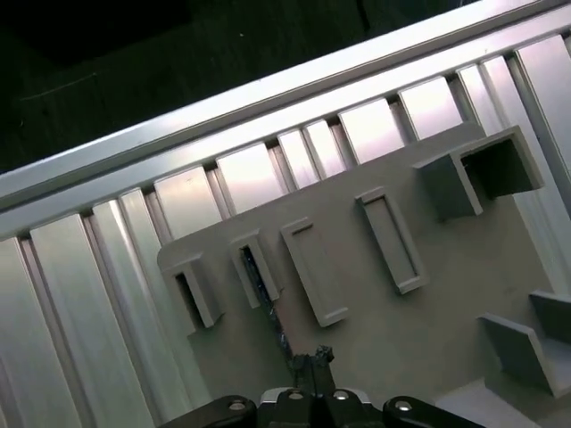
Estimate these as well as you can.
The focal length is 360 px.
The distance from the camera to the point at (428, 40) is 21.6 centimetres.
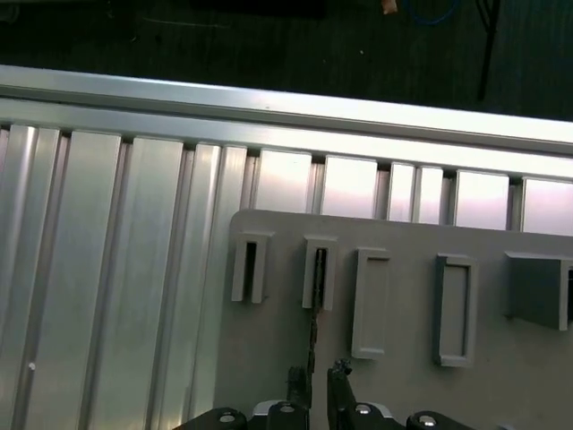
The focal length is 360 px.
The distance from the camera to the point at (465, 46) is 103.6 centimetres.
